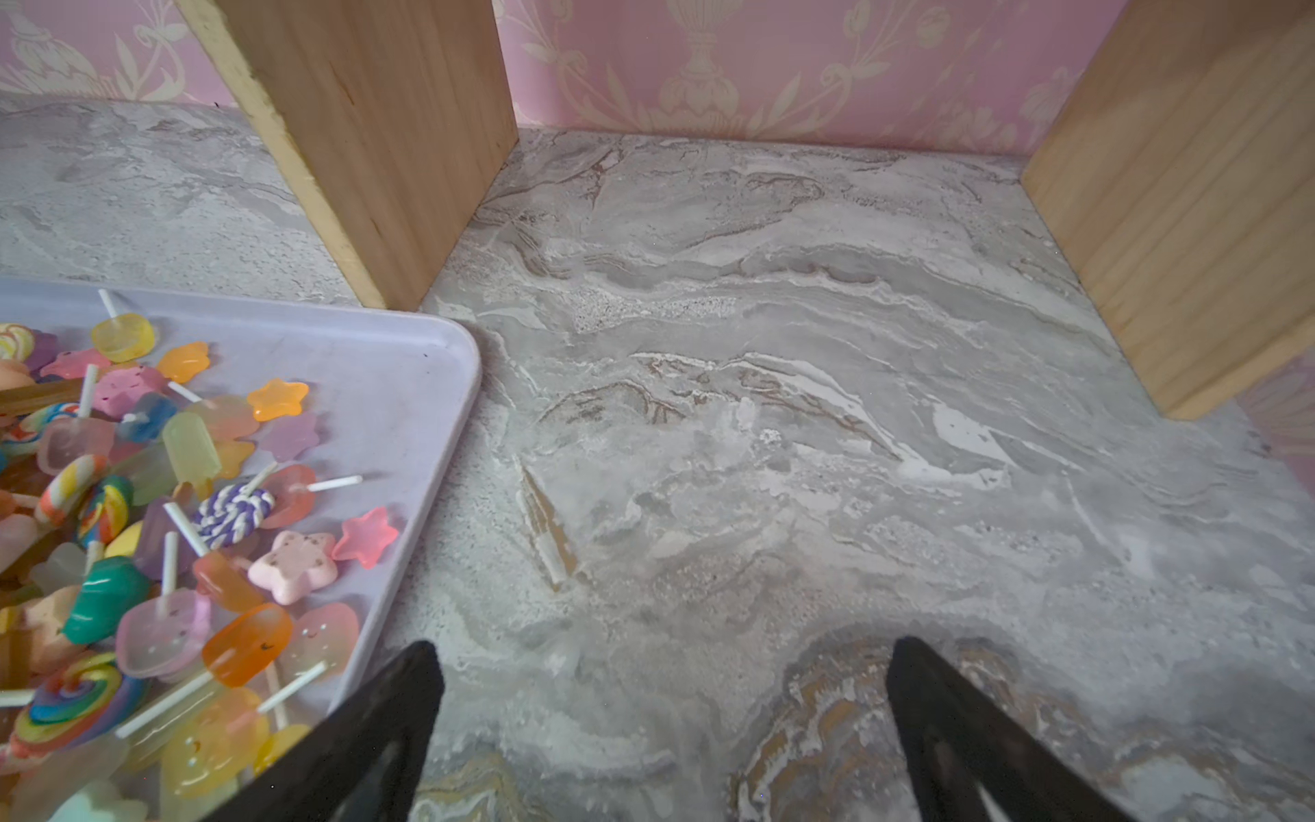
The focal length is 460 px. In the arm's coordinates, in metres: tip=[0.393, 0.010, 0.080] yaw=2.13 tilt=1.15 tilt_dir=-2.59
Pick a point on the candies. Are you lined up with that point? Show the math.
Candies: pixel (178, 541)
Spot straight below the gripper: (655, 717)
Offset right in the image ≈ -0.163 m
Offset up in the image ≈ 0.042 m
Image right, in the arm's axes = (cos(yaw), sin(yaw)) = (cos(2.13), sin(2.13)) = (-0.531, 0.848)
Image up, in the arm's axes = (-sin(yaw), cos(yaw)) = (-0.848, -0.531)
Move = offset right * image right + offset up * image up = -0.163 * (-0.531, 0.848) + 0.042 * (-0.848, -0.531) = (0.051, -0.161) m
New position = tip + move = (0.393, 0.010) + (0.051, -0.161) = (0.444, -0.151) m
Length of the move = sqrt(0.051^2 + (-0.161)^2) = 0.169 m
Lined up (within 0.02 m)? 0.169 >= 0.02, so no
